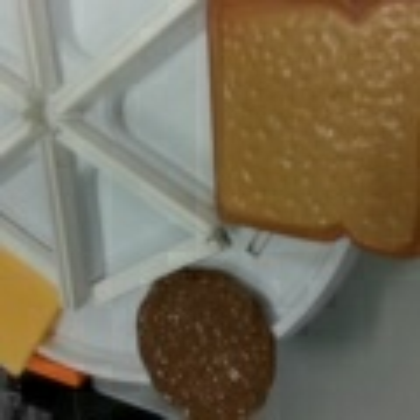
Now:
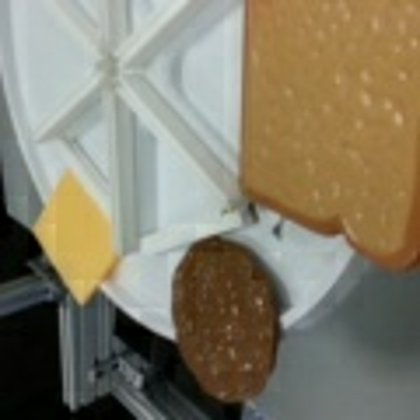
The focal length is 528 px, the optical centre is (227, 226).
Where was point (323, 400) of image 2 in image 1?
[271, 403]
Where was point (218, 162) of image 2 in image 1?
[187, 194]
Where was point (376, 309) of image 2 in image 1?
hidden
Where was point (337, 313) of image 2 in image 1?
hidden
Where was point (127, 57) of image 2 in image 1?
[67, 104]
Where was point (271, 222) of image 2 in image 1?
[244, 242]
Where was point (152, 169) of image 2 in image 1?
[94, 213]
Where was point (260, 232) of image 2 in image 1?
[235, 254]
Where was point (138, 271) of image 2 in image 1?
[82, 322]
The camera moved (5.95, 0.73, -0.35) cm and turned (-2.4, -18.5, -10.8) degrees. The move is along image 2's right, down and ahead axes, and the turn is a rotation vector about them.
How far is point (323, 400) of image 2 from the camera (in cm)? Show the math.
In image 1: (271, 403)
Lens distortion: small
Corrected for the turn = (271, 403) rotated by (2.4, 18.5, 10.8) degrees = (415, 413)
Disparity in x = 415 − 323 = 92 px
Pixels from centre = 415 − 227 = 188 px
Depth = (focal length × move right − pixels from centre × move ahead) ÷ disparity = (528 × 5.95 − 188 × (-0.35)) ÷ 92 = (3141.6 − (-65.8)) ÷ 92 = 3207.4 ÷ 92 = 34.9 cm
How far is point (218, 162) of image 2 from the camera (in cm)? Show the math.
In image 1: (187, 194)
Lens distortion: small
Corrected for the turn = (187, 194) rotated by (2.4, 18.5, 10.8) degrees = (369, 180)
Disparity in x = 369 − 218 = 151 px
Pixels from centre = 369 − 227 = 142 px
Depth = (focal length × move right − pixels from centre × move ahead) ÷ disparity = (528 × 5.95 − 142 × (-0.35)) ÷ 151 = (3141.6 − (-49.7)) ÷ 151 = 3191.3 ÷ 151 = 21.1 cm
